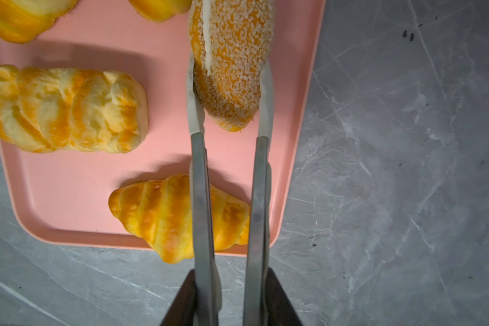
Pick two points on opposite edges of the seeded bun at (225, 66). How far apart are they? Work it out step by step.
True size ≈ 4.5 cm
Edges: (194, 66), (263, 66)
Size in pixels = 263 − 194 = 69 px
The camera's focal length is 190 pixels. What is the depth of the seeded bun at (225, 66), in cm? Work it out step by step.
Distance = focal length × true size / size in pixels = 190 × 4.5 / 69 = 12.4 cm
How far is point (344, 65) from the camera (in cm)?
18.1
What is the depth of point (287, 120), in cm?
18.7
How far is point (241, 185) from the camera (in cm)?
20.5
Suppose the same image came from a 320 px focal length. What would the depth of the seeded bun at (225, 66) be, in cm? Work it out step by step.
Distance = focal length × true size / size in pixels = 320 × 4.5 / 69 = 20.9 cm
